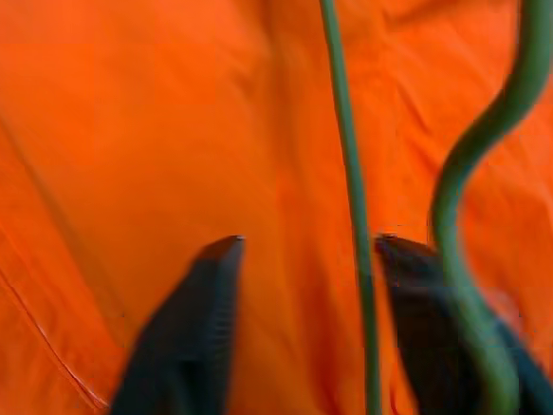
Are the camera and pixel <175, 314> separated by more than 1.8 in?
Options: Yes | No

Yes

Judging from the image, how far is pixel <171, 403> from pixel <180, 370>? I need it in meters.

0.005 m.

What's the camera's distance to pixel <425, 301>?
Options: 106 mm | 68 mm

68 mm

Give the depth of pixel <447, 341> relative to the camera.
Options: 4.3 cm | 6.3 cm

6.3 cm

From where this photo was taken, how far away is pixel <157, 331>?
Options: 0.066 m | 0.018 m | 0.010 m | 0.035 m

0.066 m

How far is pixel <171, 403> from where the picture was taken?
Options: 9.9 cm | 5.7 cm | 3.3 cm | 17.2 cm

5.7 cm

